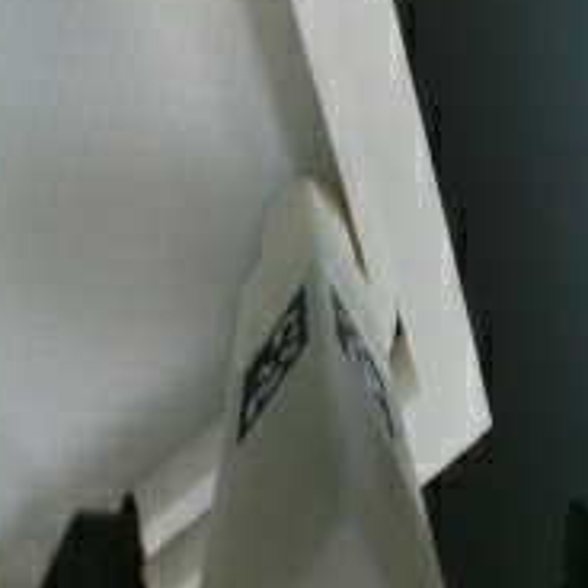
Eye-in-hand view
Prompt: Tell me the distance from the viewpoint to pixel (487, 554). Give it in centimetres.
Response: Roughly 22.0 cm

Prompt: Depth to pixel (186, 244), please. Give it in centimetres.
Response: Roughly 18.9 cm

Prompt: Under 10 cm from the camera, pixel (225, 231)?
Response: No

